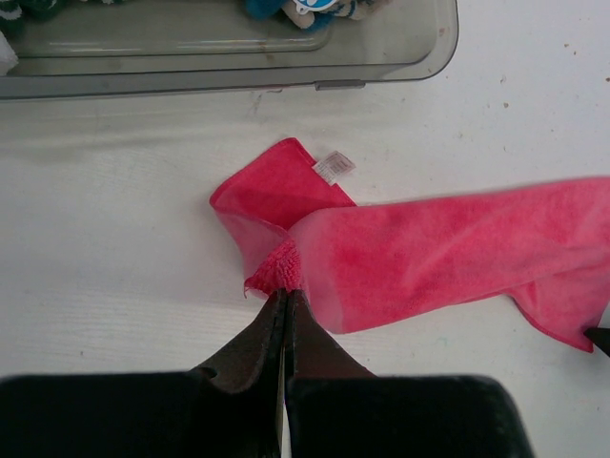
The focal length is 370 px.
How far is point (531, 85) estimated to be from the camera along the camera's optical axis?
411 mm

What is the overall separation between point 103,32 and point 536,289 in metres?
0.491

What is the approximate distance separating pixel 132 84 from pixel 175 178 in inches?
3.95

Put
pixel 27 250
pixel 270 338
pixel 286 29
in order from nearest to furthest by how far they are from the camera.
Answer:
1. pixel 270 338
2. pixel 27 250
3. pixel 286 29

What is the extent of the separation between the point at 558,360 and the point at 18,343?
1.784 ft

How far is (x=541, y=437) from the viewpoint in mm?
436

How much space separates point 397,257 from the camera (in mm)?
350

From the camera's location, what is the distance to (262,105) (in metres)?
0.322

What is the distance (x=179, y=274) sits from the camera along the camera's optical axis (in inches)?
12.07

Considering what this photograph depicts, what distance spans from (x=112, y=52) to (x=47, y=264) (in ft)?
0.556

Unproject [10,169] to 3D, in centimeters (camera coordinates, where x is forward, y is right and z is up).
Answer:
(26.8, -22.0, 4.6)

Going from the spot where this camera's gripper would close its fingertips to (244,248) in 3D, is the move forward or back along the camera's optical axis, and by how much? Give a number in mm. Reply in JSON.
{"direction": "forward", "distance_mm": 167}

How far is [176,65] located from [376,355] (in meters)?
0.316

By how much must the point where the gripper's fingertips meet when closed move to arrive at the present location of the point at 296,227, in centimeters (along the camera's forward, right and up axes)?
(17.4, -0.4, 2.8)

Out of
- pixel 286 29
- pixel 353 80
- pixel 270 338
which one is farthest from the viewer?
pixel 286 29

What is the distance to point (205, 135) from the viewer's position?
1.012 feet

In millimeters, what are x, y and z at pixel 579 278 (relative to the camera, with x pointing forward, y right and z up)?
(443, 323, -55)

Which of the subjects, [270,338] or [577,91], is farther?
[577,91]

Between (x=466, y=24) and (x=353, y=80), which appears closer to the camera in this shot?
(x=353, y=80)

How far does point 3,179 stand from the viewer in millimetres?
267

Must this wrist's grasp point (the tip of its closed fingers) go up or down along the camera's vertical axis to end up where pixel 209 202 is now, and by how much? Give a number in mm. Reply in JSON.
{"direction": "up", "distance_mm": 49}

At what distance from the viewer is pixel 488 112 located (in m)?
0.394

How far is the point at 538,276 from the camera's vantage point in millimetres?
417

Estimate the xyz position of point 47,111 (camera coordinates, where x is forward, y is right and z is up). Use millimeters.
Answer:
(273, -197, 90)

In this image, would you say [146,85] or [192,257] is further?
[192,257]

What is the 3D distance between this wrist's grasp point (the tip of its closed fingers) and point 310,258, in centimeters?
17.1

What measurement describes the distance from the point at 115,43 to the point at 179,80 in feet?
0.366
